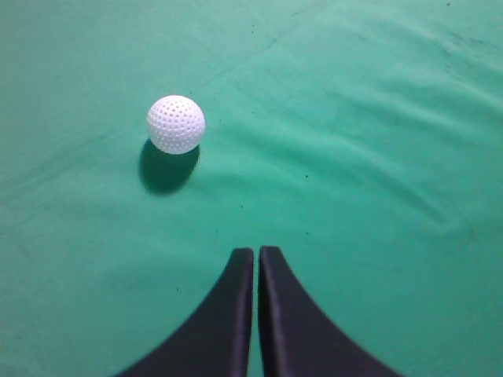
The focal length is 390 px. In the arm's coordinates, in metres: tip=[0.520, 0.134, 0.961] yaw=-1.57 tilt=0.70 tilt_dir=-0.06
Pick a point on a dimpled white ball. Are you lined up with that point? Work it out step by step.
Dimpled white ball: at (175, 118)
Going straight down, the gripper lands at: (245, 293)
Offset right in the picture ≈ -0.048 m
Offset up in the picture ≈ 0.106 m
Picture right, in the arm's axes = (cos(yaw), sin(yaw)) = (cos(-1.57), sin(-1.57)) = (0.001, -1.000)
Picture up, in the arm's axes = (-sin(yaw), cos(yaw)) = (1.000, 0.001)
Move = offset right · picture right + offset up · picture up = -0.048 · (0.001, -1.000) + 0.106 · (1.000, 0.001) = (0.106, 0.048) m
New position = tip + move = (0.520, 0.134) + (0.106, 0.048) = (0.626, 0.182) m
Length of the move = √(0.106² + 0.048²) = 0.116 m
Lined up (within 0.02 m)? 0.116 ≥ 0.02, so no
